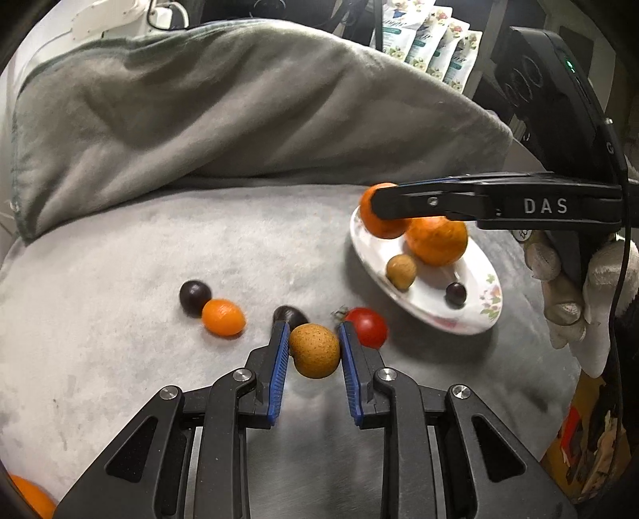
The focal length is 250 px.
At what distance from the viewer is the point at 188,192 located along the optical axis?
239mm

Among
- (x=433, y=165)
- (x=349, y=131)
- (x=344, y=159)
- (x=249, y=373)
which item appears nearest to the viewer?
(x=249, y=373)

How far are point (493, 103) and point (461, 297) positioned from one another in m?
1.751

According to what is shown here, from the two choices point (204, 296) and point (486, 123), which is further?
point (486, 123)

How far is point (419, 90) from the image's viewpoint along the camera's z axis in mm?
243

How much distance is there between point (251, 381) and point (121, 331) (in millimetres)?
125

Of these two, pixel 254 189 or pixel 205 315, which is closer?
pixel 205 315

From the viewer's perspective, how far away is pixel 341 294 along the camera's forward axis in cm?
19.8

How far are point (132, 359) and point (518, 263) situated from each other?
1.689 feet

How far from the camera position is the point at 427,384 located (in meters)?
0.153

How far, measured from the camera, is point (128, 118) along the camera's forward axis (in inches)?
6.31

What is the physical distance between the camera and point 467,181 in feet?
0.301

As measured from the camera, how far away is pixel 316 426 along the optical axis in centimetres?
12.3

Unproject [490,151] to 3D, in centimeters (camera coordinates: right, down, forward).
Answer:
(35.2, -22.9, 35.9)

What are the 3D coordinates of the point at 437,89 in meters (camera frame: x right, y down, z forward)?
(0.173, -0.247, 0.246)

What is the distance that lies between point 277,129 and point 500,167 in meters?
0.493

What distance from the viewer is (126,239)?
0.179 metres
